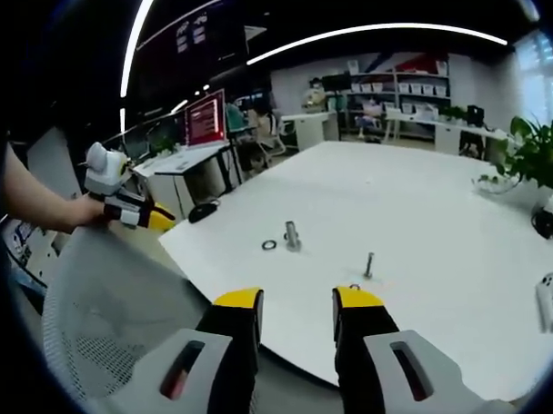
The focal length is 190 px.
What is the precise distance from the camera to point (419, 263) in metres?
0.286

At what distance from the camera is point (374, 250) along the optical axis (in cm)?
35.4

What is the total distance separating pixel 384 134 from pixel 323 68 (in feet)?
9.317

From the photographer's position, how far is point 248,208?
624 mm

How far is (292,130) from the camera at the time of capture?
3837 millimetres

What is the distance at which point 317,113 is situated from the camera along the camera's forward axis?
430.9cm

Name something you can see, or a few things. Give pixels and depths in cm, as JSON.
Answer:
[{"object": "stud", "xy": [368, 266], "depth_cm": 28.7}]

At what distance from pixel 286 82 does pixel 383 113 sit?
323.5 cm

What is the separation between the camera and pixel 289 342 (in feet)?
0.763

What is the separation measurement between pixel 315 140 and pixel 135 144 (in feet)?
14.617

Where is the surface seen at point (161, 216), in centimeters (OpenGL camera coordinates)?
(-19.1, -1.6, -27.9)

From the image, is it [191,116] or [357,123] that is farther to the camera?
[357,123]

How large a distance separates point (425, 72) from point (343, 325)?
5687 mm

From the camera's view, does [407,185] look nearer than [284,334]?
No

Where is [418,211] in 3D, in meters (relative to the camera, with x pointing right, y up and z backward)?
(0.381, -0.015, -0.416)

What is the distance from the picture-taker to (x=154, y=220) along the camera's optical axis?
267 mm

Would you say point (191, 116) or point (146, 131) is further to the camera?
point (146, 131)

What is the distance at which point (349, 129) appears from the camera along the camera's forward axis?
444.5cm
